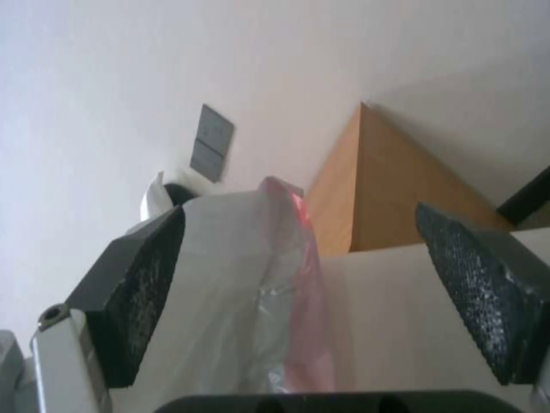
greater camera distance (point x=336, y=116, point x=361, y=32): Point x=336, y=116
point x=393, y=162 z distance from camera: 52.3 centimetres
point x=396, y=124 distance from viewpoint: 59.8 centimetres
